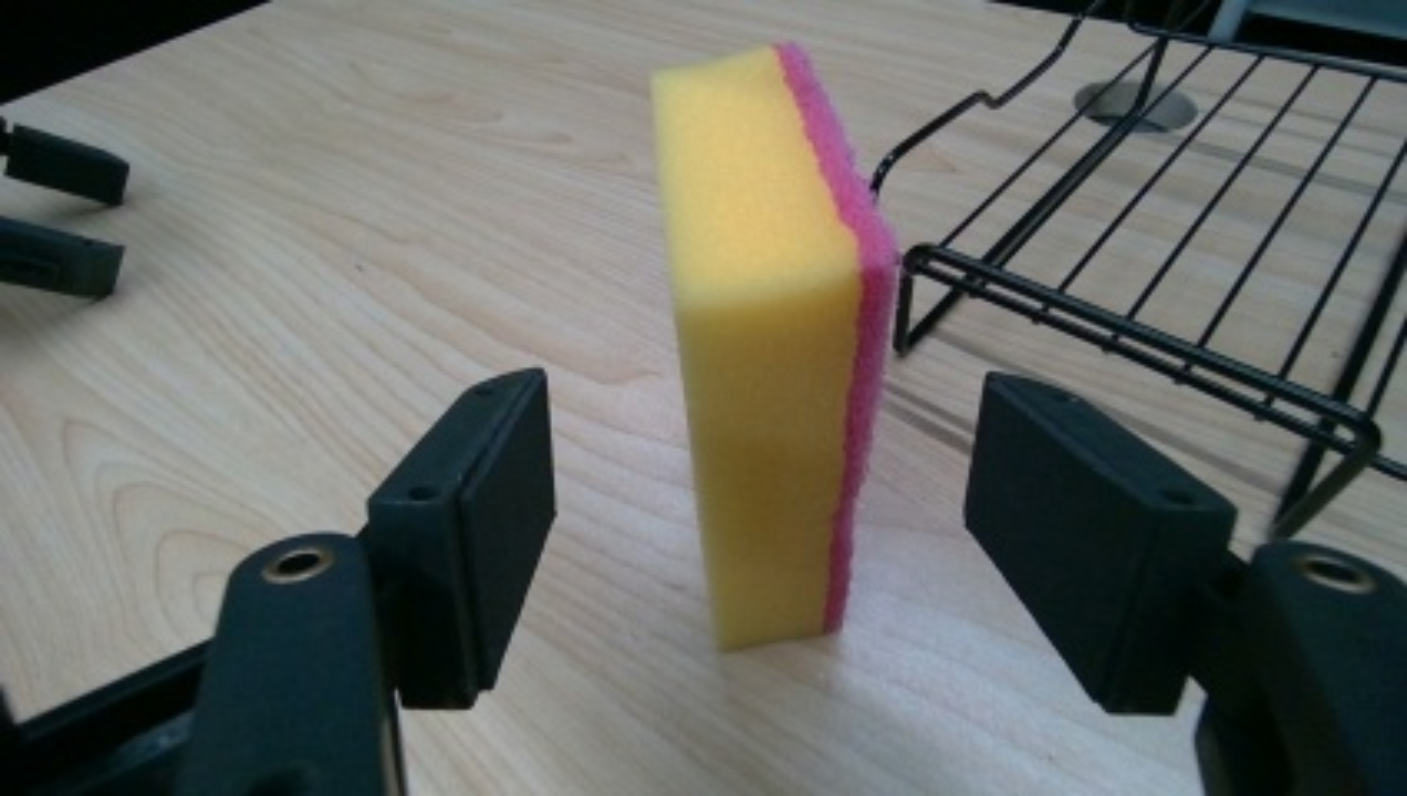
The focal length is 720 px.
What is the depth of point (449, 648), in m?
0.075
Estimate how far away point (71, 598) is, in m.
0.196
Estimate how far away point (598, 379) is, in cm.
23.3
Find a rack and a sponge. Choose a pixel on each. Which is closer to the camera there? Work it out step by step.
Rack: at (1192, 180), depth ≈ 28.0 cm
Sponge: at (778, 237), depth ≈ 9.5 cm
Depths: 9.5 < 28.0
Closer: sponge
